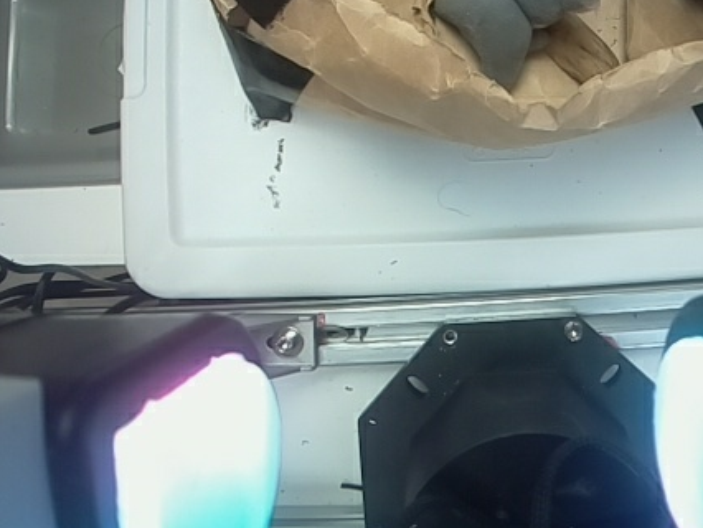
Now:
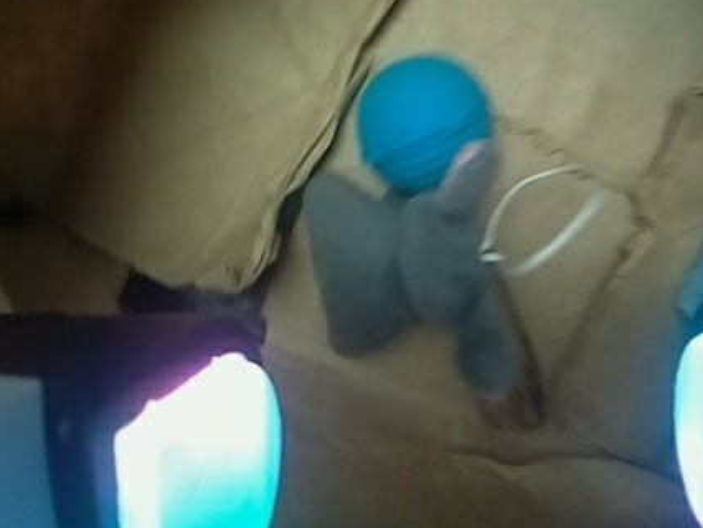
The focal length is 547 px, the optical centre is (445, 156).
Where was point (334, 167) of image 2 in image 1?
out of view
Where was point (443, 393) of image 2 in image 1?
[564, 91]
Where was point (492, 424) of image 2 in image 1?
hidden
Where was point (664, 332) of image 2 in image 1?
[672, 0]
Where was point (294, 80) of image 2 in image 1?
out of view
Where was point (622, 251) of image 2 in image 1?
out of view
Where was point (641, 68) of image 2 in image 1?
out of view
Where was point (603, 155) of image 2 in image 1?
out of view
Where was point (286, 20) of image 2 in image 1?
out of view
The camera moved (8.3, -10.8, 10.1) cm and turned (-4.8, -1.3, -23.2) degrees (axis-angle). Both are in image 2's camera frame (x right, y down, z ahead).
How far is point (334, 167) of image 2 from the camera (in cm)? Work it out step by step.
Same point in image 1: out of view, so can't triangulate
Depth by eye ≈ 17.9 cm
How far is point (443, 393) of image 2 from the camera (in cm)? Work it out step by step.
Same point in image 1: (564, 91)
Lens distortion: small
Corrected for the turn = (564, 91) rotated by (4.8, 1.3, 23.2) degrees = (603, 101)
Shift in y = 101 − 393 = -292 px
Pixels from centre = 101 − 156 = -55 px
Depth = (focal length × move down − pixels from centre × move ahead) ÷ shift = (547 × (-10.8) − (-55) × 10.1) ÷ (-292) = (-5907.6 − (-555.5)) ÷ (-292) = -5352.1 ÷ (-292) = 18.3 cm
